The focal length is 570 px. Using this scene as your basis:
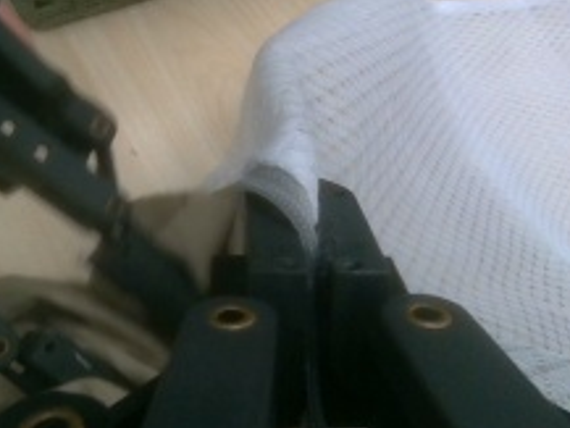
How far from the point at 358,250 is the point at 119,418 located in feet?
0.135

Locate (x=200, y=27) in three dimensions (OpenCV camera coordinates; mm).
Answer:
(-50, -110, 330)

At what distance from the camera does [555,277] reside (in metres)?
0.282

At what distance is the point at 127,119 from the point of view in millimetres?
290

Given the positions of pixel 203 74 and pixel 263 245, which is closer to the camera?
pixel 263 245

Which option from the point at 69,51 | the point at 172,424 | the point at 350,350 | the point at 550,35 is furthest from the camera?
the point at 550,35

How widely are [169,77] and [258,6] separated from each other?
8.0cm

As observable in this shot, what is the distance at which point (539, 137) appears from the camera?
1.070 ft

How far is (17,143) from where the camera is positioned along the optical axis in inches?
5.44

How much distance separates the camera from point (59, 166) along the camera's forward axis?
14.4cm

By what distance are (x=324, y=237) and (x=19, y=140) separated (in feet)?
0.299

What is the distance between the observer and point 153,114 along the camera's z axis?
0.296 meters

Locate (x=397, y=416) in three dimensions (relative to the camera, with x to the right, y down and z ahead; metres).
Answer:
(0.013, 0.023, 0.067)

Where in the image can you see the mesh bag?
[526, 171]

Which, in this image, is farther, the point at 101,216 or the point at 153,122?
the point at 153,122

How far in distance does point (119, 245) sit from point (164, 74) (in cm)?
18.3

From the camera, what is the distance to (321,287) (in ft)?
0.275

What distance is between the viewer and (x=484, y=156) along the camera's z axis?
303mm
